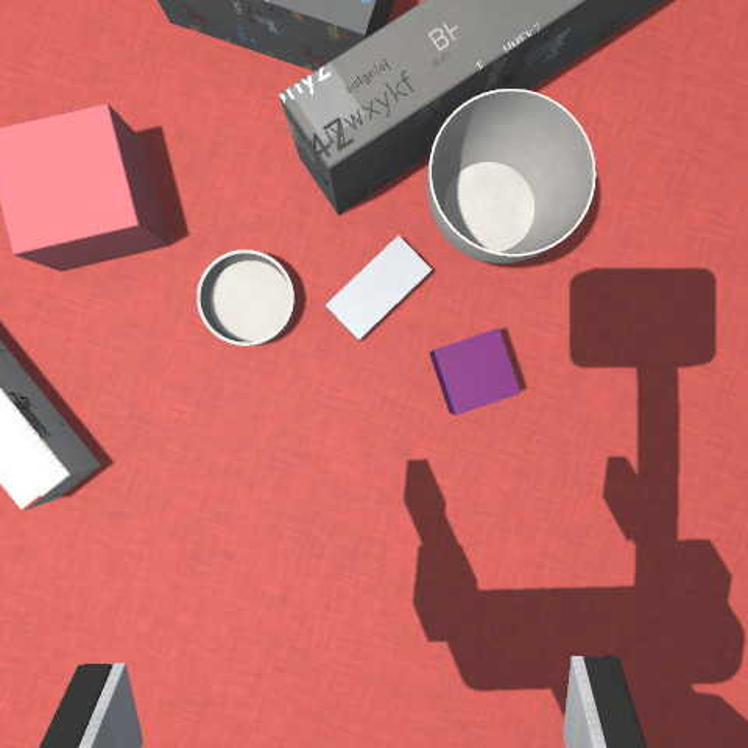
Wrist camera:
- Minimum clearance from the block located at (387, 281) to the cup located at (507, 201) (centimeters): 1.6
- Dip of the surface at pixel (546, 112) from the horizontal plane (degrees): 88
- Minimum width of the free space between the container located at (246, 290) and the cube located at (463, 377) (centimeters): 6.7
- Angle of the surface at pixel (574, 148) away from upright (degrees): 3
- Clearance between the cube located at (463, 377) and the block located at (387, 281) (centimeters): 2.7
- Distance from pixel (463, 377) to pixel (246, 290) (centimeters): 11.3
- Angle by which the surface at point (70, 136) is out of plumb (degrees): 90
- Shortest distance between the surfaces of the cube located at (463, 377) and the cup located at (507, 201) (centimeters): 2.9
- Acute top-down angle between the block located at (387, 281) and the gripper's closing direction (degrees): 44
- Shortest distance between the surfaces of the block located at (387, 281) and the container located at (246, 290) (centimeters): 1.4
